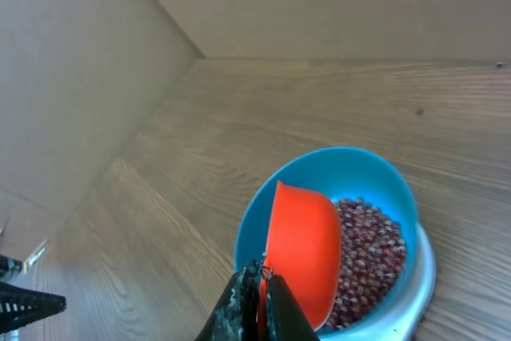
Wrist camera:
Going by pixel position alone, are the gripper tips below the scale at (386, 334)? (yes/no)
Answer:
No.
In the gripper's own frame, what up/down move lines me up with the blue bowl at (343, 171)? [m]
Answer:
You'd move 0.058 meters down.
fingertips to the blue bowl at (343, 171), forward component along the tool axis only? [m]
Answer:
0.216 meters in the pointing direction.
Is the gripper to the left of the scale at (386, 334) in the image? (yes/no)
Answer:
yes
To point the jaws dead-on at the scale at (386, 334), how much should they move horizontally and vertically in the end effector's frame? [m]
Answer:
It's 0.101 meters right and 0.162 meters down in the gripper's frame.
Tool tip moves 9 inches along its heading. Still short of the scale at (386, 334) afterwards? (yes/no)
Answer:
no
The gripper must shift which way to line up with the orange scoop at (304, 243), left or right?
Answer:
right
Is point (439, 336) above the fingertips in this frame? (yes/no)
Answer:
No.
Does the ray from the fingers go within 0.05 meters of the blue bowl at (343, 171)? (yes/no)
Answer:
no
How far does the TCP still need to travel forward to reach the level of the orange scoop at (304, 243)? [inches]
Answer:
About 0.8 inches, forward only.
